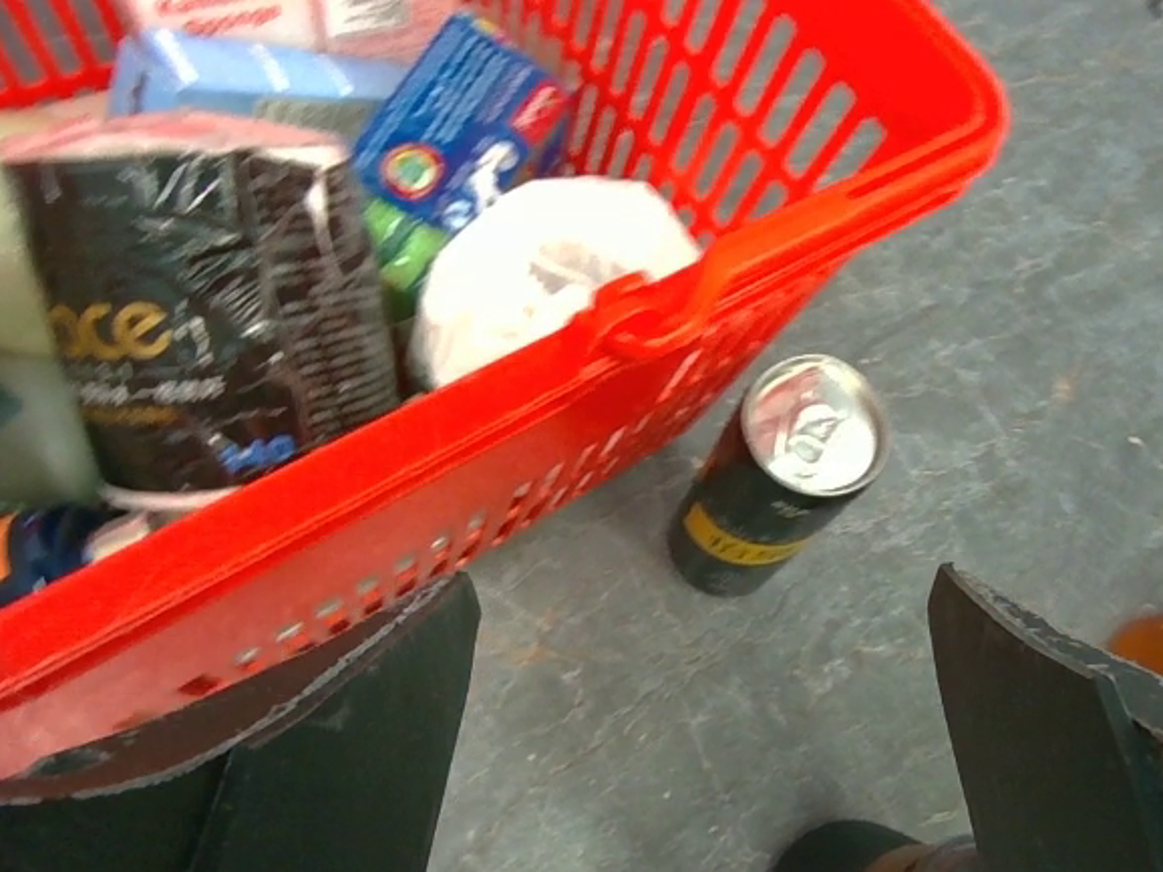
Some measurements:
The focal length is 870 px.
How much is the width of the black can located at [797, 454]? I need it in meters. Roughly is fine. about 0.05 m
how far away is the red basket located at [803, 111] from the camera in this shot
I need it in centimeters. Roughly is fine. about 30 cm
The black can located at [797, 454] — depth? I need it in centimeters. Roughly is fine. about 30 cm
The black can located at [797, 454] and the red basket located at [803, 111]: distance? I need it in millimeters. about 119 mm
